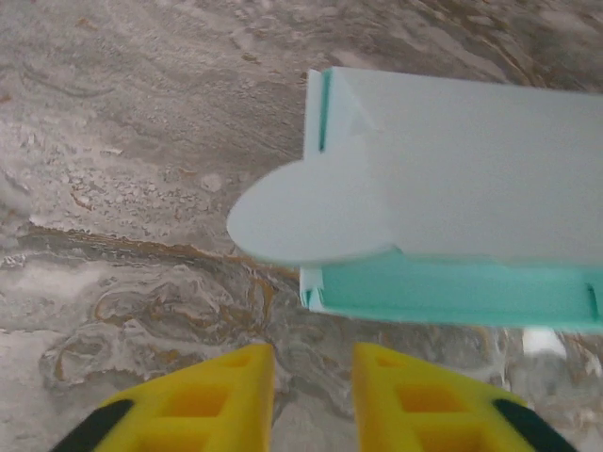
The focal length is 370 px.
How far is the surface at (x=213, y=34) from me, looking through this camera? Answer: 8.7 inches
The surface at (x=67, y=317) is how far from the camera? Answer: 6.3 inches
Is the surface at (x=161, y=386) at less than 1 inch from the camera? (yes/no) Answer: No
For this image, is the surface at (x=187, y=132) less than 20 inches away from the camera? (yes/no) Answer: Yes
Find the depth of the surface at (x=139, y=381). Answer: 6.1 inches
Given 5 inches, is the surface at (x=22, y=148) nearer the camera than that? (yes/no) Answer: No
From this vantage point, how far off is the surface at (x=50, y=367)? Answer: 6.1 inches
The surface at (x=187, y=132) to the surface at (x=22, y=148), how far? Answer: 3.2 inches
